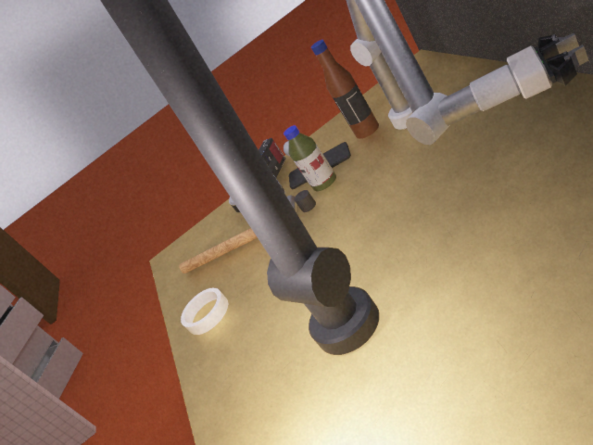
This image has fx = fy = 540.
Input: What's the range from the camera to the bottle near (309, 159)? [m] A rough figure will do. Return JSON.
Output: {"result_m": 1.12}
Input: Between the box near (272, 156) and the cap near (305, 201), what's closest to the camera? Return JSON.
Output: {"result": "cap"}
Input: distance from the bottle near (309, 159) to the cap near (305, 201)? [m] A rough figure will do. Return JSON.
Output: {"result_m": 0.09}
Input: What's the distance between the point at (172, 37) and the box near (272, 156)? [m] A rough figure will do. Return JSON.
Output: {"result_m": 0.76}
Input: am i right that the point at (172, 37) is further from camera than the point at (293, 203)
Return JSON.
Output: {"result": false}
Input: Depth of the point at (585, 332) from the viewer? [m] A rough figure will do. Return JSON.
Output: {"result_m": 0.60}
Input: What's the distance to the point at (396, 270) from the camera position? [m] A rough figure will do. Return JSON.
Output: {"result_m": 0.85}
Input: Can you tell if the point at (402, 247) is closer to the camera than the point at (510, 278)? Return JSON.
Output: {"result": false}
